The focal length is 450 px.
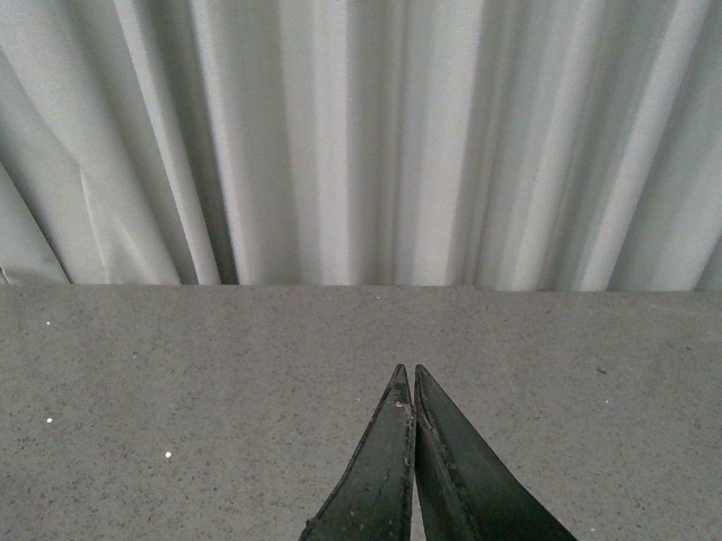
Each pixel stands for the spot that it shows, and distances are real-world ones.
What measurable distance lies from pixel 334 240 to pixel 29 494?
1.339 ft

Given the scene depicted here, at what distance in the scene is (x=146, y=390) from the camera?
17.91 inches

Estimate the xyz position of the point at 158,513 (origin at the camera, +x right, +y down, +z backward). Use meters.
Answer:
(-0.159, 0.186, -0.347)

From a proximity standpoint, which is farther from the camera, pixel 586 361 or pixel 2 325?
pixel 2 325

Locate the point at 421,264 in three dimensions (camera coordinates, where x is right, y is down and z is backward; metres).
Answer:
(0.084, -0.016, -0.633)

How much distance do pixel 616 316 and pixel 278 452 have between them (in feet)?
1.46

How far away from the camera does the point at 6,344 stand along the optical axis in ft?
1.68

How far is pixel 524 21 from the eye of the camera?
490mm

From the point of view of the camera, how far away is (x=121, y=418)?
425mm

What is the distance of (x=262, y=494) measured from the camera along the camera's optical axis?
362mm

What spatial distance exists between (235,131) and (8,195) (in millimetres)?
294

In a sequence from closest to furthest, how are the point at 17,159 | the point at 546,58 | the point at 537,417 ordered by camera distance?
1. the point at 537,417
2. the point at 546,58
3. the point at 17,159

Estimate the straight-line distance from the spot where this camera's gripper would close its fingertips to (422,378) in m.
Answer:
0.009

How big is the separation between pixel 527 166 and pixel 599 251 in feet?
0.53

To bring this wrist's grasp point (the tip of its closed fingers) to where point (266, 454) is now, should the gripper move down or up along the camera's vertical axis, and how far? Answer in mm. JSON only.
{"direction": "down", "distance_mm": 134}

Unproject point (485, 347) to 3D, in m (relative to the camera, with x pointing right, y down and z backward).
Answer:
(0.142, 0.082, -0.513)

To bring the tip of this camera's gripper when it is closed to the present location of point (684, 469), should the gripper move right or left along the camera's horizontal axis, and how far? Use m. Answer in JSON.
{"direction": "right", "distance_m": 0.269}

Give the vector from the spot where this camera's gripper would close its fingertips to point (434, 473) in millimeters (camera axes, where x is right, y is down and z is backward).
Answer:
(4, 11, 25)

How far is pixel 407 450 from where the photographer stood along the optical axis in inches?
2.90

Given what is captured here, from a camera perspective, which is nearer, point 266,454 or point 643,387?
point 266,454

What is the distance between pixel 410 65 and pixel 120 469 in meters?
0.51

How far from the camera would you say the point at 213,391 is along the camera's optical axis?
0.45m

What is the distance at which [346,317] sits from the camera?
1.841 ft

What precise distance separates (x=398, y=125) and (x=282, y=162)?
0.510ft

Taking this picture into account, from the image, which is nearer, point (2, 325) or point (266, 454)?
point (266, 454)

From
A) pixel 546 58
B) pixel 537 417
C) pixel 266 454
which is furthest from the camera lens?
pixel 546 58

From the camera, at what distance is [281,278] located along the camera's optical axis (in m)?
0.66
